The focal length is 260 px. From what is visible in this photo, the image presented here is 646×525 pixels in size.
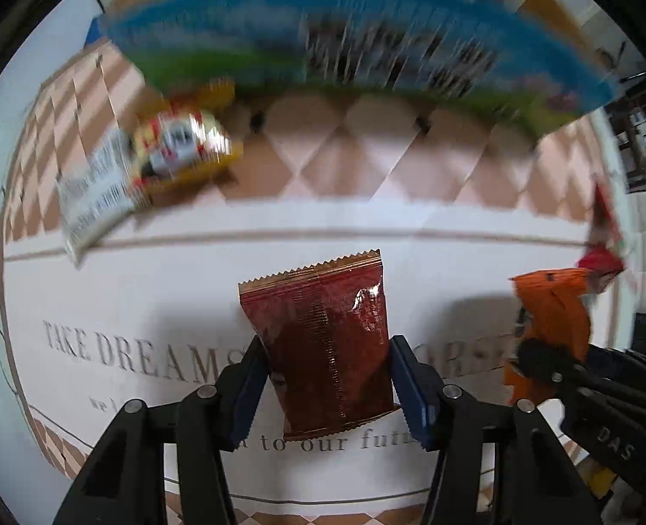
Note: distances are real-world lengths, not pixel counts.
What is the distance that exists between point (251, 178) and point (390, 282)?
10.3 cm

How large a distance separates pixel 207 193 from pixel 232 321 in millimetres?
79

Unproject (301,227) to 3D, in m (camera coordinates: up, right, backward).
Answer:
(0.020, -0.012, -0.149)

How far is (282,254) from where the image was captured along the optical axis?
0.487ft

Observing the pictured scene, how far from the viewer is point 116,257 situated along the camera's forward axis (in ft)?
0.482

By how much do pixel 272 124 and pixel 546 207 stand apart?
21.6 centimetres

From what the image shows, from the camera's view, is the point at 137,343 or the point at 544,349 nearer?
the point at 544,349

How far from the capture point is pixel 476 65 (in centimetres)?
10.3

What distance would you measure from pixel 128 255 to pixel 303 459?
0.184m

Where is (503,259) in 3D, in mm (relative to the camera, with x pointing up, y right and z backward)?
(3, 124, -151)

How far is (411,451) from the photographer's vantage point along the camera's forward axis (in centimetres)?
14.5

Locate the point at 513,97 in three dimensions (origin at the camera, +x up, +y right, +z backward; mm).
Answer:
(118, 133, -122)

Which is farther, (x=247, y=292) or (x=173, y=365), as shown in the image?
(x=173, y=365)

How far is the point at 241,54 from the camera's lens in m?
0.112

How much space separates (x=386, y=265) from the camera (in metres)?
0.149

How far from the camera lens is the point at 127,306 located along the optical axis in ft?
0.479

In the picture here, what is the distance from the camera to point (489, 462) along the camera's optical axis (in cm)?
12.6

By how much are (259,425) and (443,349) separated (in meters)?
0.128

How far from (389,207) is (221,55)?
13.7 cm

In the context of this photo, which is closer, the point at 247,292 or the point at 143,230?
the point at 247,292

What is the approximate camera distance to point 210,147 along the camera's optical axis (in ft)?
0.415
